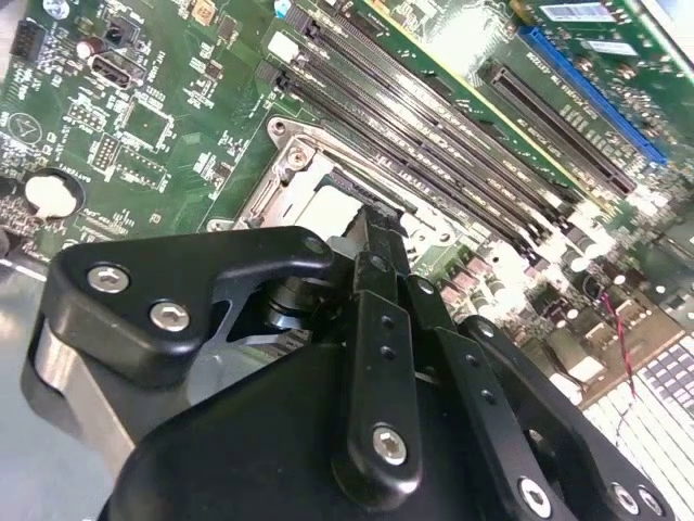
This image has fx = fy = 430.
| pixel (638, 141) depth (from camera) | 18.6 centimeters. |
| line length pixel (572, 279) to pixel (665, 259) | 4.6 centimeters. |
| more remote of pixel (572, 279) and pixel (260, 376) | Pixel (572, 279). |
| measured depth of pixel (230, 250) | 9.3 centimeters. |
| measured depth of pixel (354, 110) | 17.6 centimeters. |
